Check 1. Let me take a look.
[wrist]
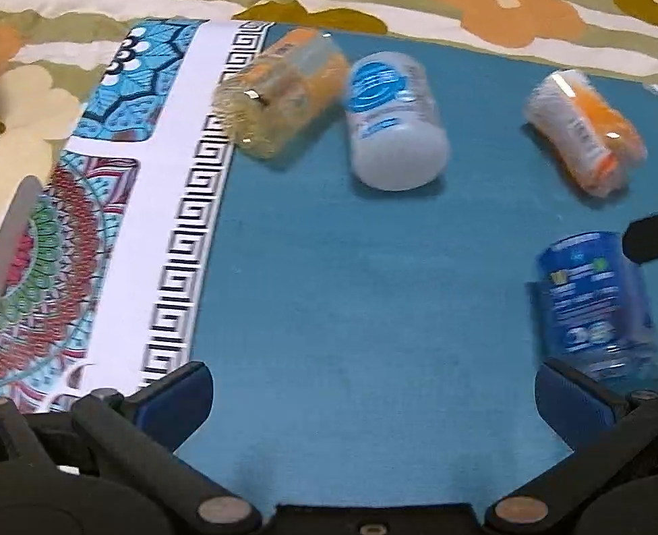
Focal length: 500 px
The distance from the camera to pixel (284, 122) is 30.2 centimeters.
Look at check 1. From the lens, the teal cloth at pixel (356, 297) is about 29.4 centimeters away.
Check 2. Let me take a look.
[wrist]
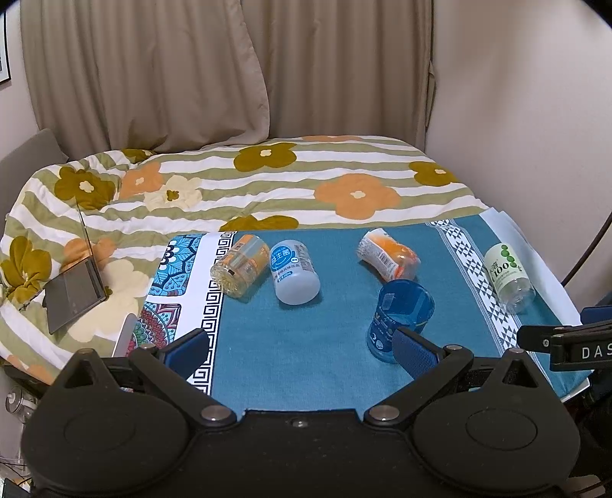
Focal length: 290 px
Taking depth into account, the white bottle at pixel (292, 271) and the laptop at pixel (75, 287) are 74.1 centimeters apart.
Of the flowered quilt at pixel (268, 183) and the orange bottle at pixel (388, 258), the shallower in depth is the orange bottle.
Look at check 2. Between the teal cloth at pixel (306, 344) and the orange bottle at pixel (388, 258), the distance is 16.6 centimeters.
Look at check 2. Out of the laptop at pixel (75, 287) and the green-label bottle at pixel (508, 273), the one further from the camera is the laptop.
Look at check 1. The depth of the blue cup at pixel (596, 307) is 23.2 centimeters.
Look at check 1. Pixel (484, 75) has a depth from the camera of 39.0 centimeters.
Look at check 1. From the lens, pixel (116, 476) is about 7.5 centimeters away.
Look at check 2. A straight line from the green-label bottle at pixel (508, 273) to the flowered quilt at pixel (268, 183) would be 84.1 centimeters long.
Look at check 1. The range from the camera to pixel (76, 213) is 30.9 centimeters.
